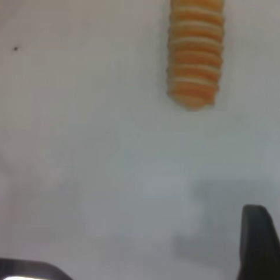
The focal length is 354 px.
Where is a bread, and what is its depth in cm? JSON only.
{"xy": [195, 55], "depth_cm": 38.4}
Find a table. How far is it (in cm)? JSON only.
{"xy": [81, 145], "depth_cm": 41.1}
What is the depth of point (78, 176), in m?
0.406
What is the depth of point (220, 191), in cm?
40.6
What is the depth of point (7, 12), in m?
0.432
